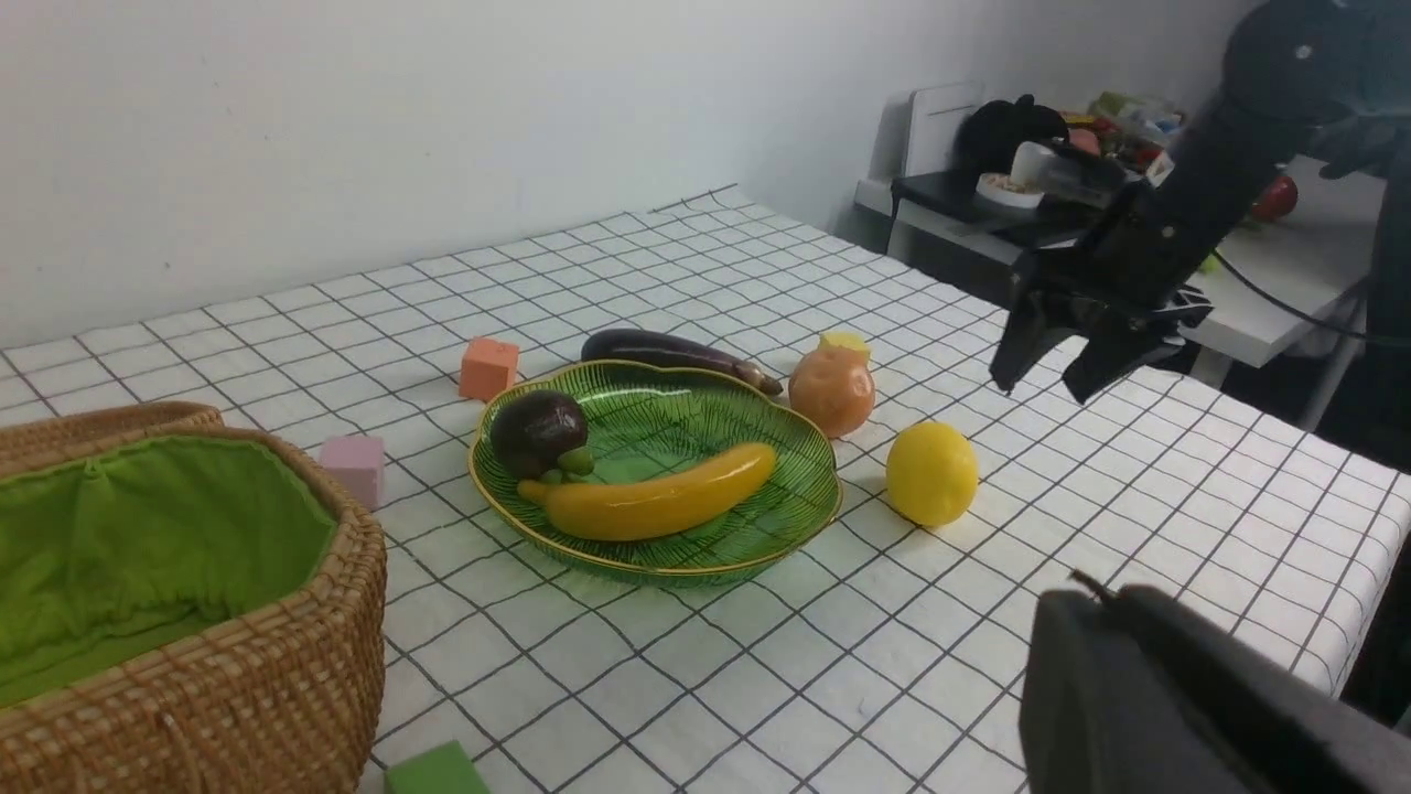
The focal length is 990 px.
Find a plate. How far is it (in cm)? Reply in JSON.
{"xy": [668, 415], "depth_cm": 77.0}
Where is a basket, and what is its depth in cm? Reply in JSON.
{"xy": [233, 712], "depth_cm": 37.1}
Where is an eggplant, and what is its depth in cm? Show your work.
Position in the image: (639, 345)
Edges: (586, 340), (765, 373)
Size in the image = sqrt((765 - 586)**2 + (373 - 340)**2) = 182 px
Physical size ~ 14.9 cm
Depth = focal length * physical size / size in the image = 990 * 14.9 / 182 = 81.0 cm
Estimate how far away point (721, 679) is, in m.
0.551
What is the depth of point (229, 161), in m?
0.800
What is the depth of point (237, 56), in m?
0.766
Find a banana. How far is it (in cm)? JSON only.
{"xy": [620, 514], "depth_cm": 61.7}
